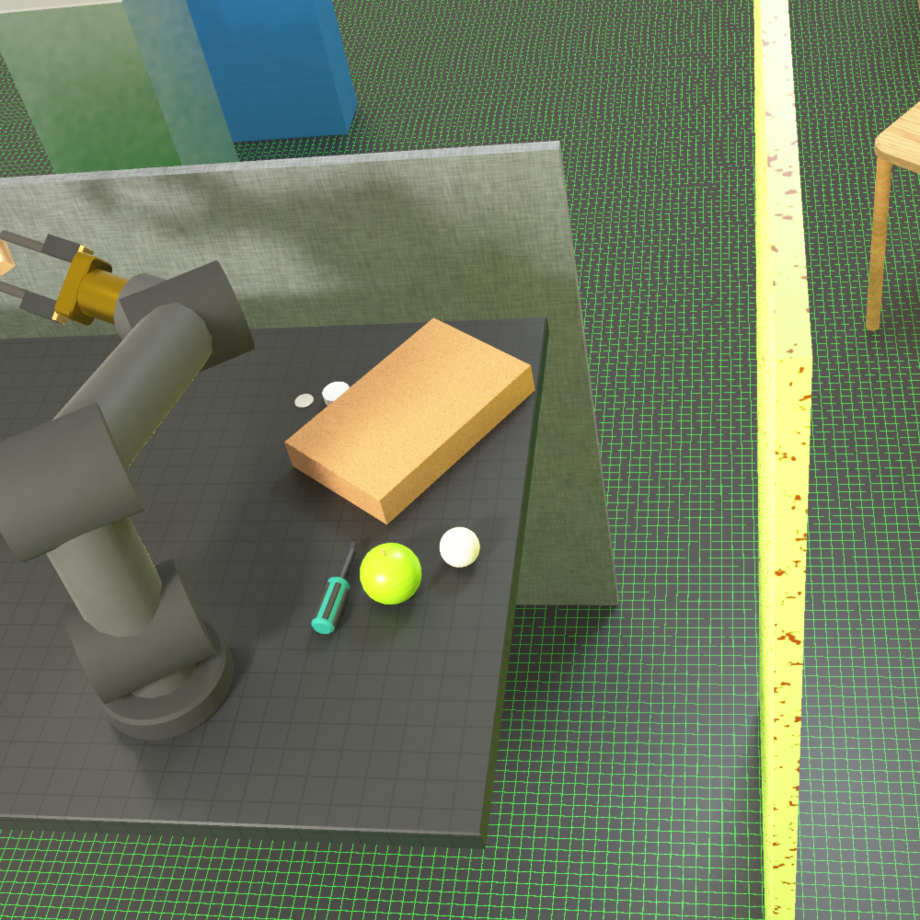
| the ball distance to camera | 1.43 meters |
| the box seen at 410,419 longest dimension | 0.26 meters |
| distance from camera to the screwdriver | 1.43 meters |
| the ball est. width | 0.04 meters |
